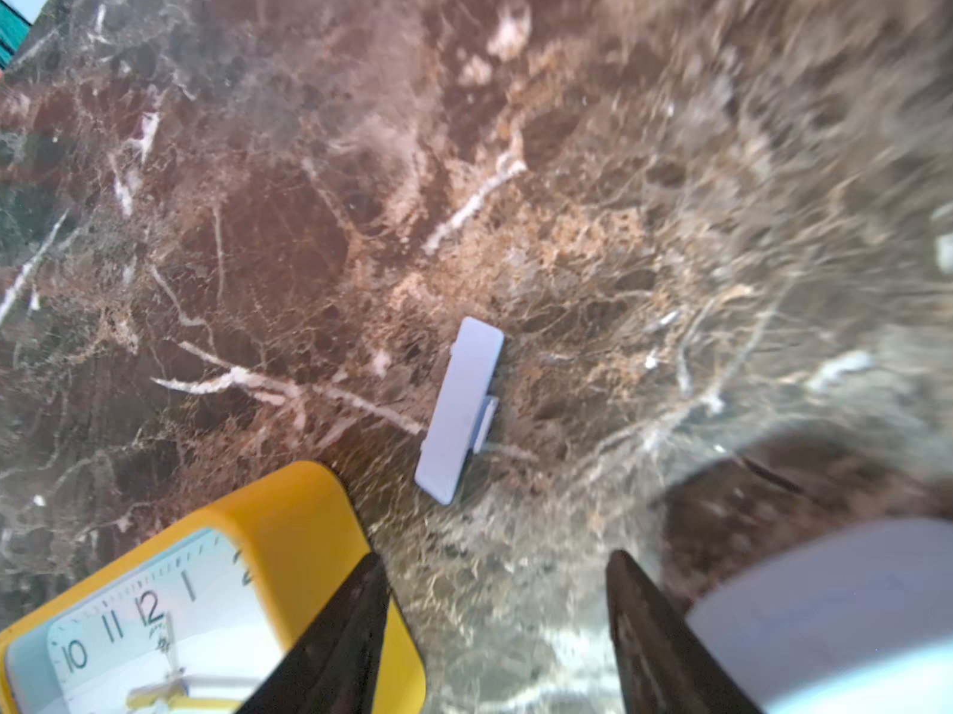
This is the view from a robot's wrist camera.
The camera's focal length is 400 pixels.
Estimate how far the yellow clock at (195, 593) lies from the alarm at (306, 559) in the physical scene. I need it in inches. Format: JSON
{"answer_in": 1.4}

How far away does the yellow clock sit from the point where this was shot in inches? Format: JSON
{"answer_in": 4.9}

Width across the small blue-grey battery cover, please. I need it in inches. Format: JSON
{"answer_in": 0.8}

